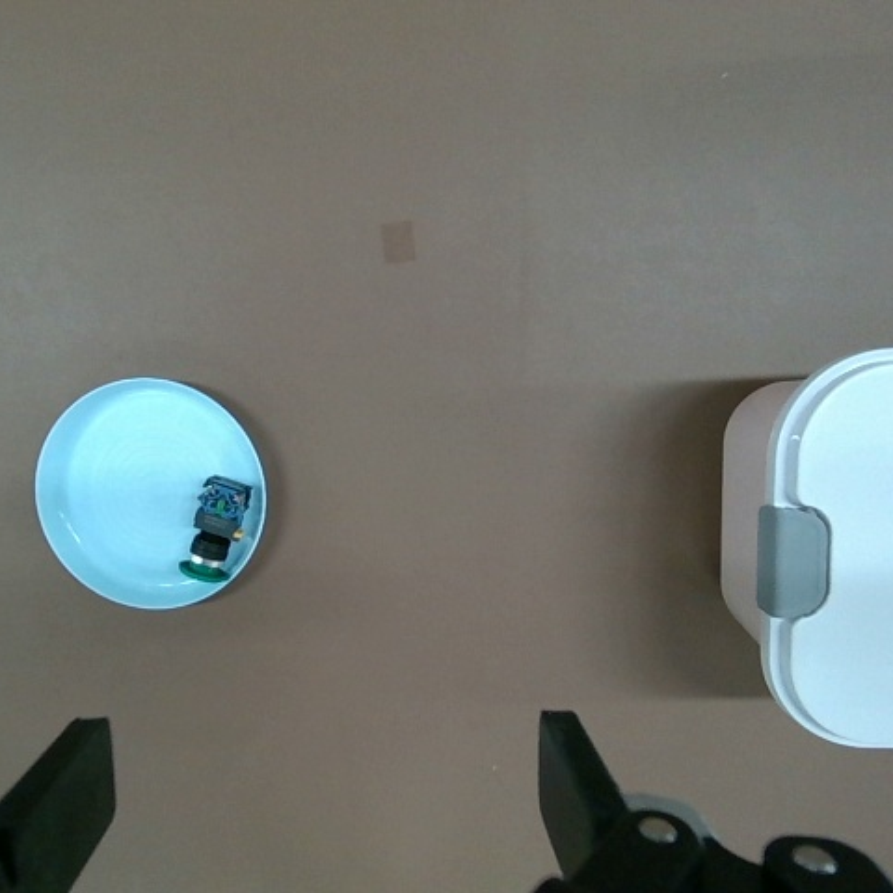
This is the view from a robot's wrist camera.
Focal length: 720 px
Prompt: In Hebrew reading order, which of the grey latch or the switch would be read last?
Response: The switch

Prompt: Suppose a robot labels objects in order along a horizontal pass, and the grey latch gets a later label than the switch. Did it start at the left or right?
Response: Left

